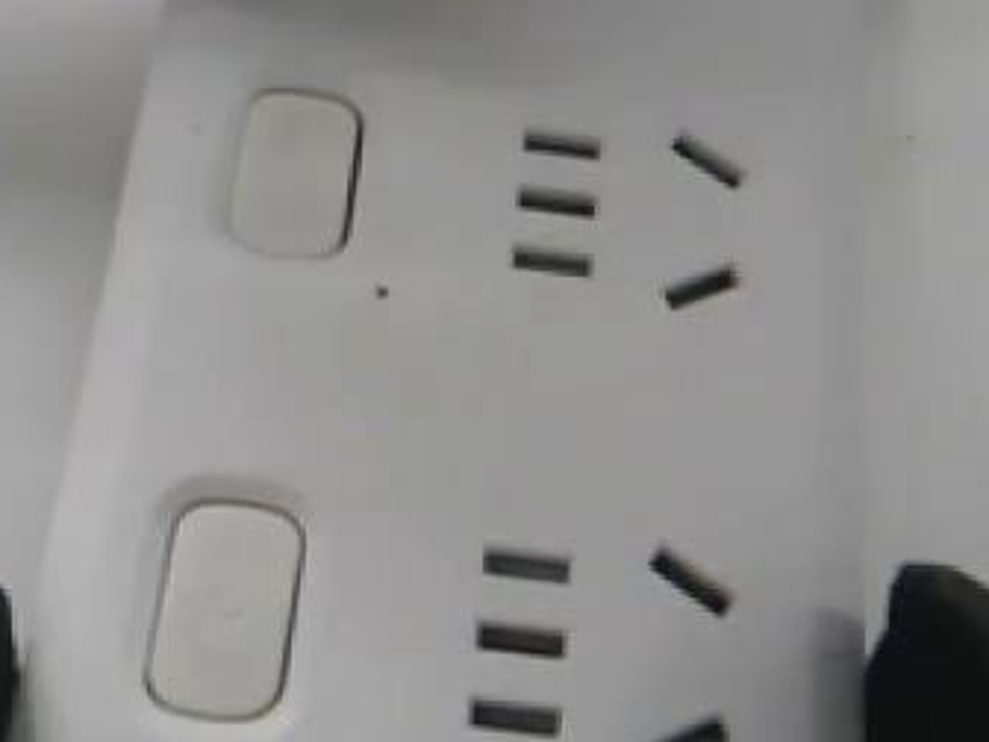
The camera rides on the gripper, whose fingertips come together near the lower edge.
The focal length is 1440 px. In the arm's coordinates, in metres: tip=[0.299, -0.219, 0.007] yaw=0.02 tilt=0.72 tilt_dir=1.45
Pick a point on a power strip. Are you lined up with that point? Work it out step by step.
Power strip: at (466, 422)
Spot straight below the gripper: (450, 738)
Gap right in the picture ≈ -0.001 m
Gap up in the picture ≈ 0.024 m
Picture right, in the arm's axes = (cos(yaw), sin(yaw)) = (cos(0.02), sin(0.02)) = (1.000, 0.020)
Picture up, in the arm's axes = (-sin(yaw), cos(yaw)) = (-0.020, 1.000)
Move = gap right × picture right + gap up × picture up = -0.001 × (1.000, 0.020) + 0.024 × (-0.020, 1.000) = (-0.001, 0.024) m
Target = tip + move = (0.299, -0.219) + (-0.001, 0.024) = (0.298, -0.195) m
Distance to move = √((-0.001)² + 0.024²) = 0.024 m
Lined up (within 0.02 m)? 0.024 ≥ 0.02, so no
